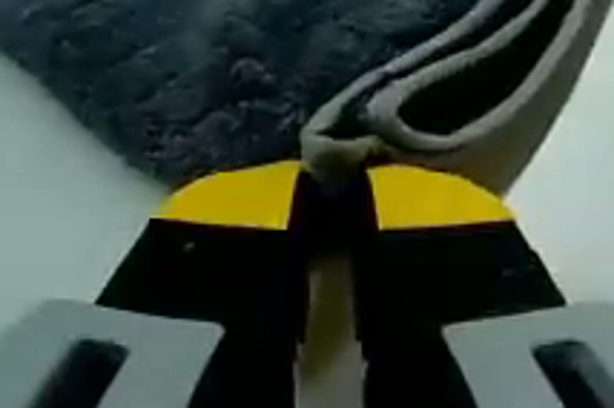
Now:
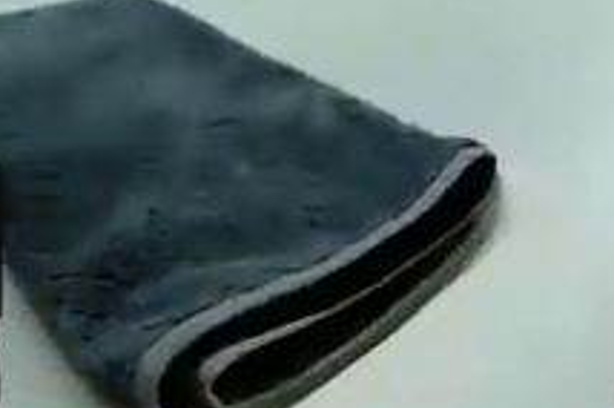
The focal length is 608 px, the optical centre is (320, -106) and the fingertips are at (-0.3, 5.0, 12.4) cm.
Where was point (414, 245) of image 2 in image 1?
out of view
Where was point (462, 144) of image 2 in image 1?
out of view
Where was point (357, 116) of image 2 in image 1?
out of view
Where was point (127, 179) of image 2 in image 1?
out of view
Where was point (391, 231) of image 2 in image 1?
out of view
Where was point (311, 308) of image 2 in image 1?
[512, 11]
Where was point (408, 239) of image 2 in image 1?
out of view
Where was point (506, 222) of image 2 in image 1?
out of view
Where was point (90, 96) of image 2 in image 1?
out of view
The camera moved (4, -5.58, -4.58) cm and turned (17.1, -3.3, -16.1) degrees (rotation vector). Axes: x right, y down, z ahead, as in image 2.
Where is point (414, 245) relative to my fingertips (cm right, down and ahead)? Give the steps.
Same point in image 1: out of view, so can't triangulate
Depth by eye ≈ 19.4 cm
Right of the camera ≈ 3.5 cm
Down from the camera ≈ 12.8 cm
From the fingertips = (right, down, depth) - fingertips = (3.5, 12.8, 19.4) - (-0.3, 5.0, 12.4) = (3.8, 7.8, 7.0) cm
Would closing now pinch that exact spot? no
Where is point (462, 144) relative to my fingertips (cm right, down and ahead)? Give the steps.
Same point in image 1: out of view, so can't triangulate
Depth by eye ≈ 23.3 cm
Right of the camera ≈ 5.9 cm
Down from the camera ≈ 10.4 cm
From the fingertips = (right, down, depth) - fingertips = (5.9, 10.4, 23.3) - (-0.3, 5.0, 12.4) = (6.2, 5.4, 10.9) cm
Would closing now pinch that exact spot? no
